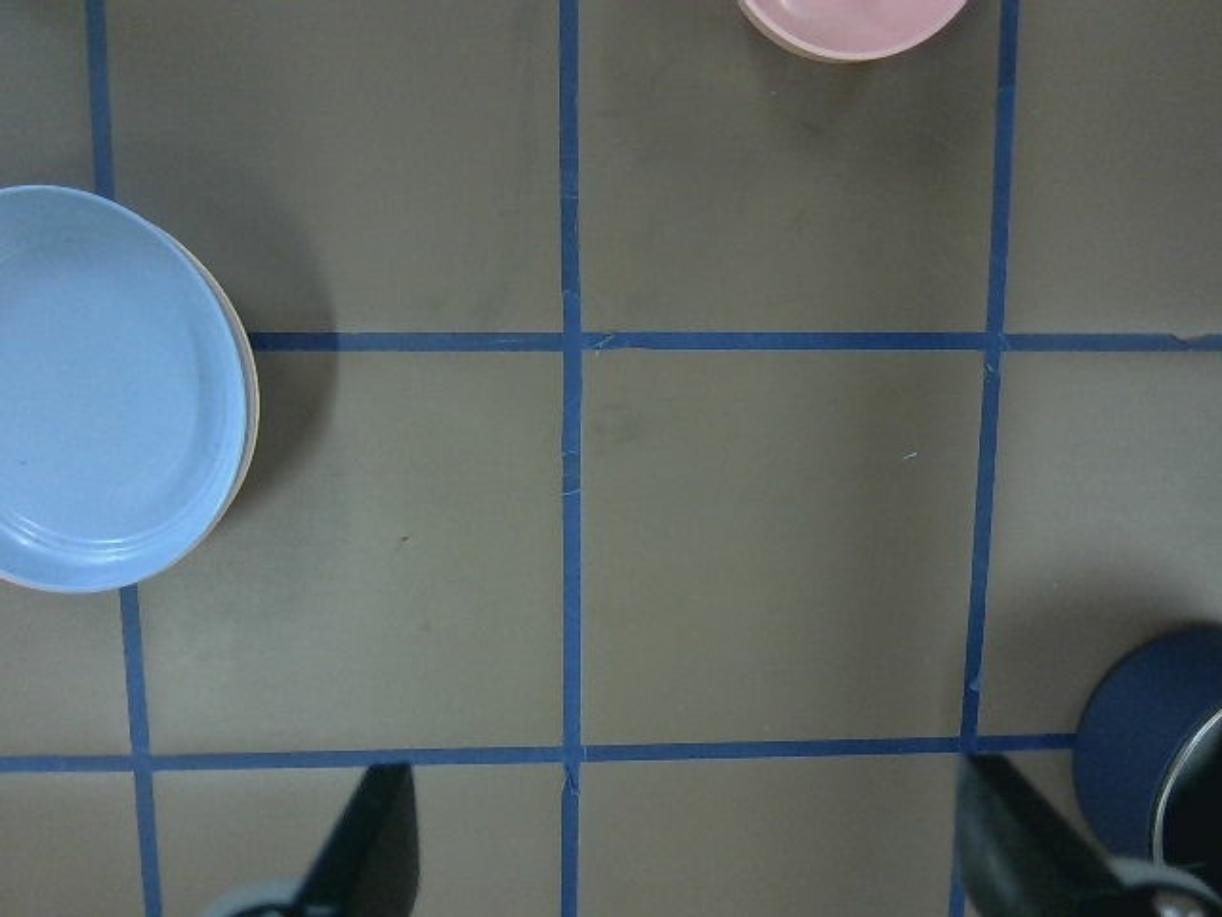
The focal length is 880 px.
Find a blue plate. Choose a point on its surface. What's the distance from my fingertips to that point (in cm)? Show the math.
Where the fingertips would meet: pixel (682, 784), depth ≈ 16.0 cm
Blue plate: pixel (125, 373), depth ≈ 47.0 cm
Ahead = object depth - fingertip depth = 47.0 - 16.0 = 31.0 cm
Right of the fingertips ≈ -27.6 cm
Down from the fingertips ≈ -10.2 cm
Distance = √(ahead² + right² + down²) = √(31.0² + (-27.6)² + (-10.2)²) = 42.7 cm
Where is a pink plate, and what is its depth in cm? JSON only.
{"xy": [821, 29], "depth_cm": 45.8}
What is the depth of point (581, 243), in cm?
48.3
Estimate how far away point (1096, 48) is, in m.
0.483
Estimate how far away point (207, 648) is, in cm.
50.1
